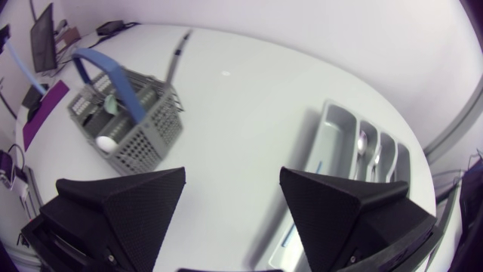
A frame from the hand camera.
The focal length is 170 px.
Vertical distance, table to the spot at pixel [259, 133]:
0 millimeters
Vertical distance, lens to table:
287 millimeters
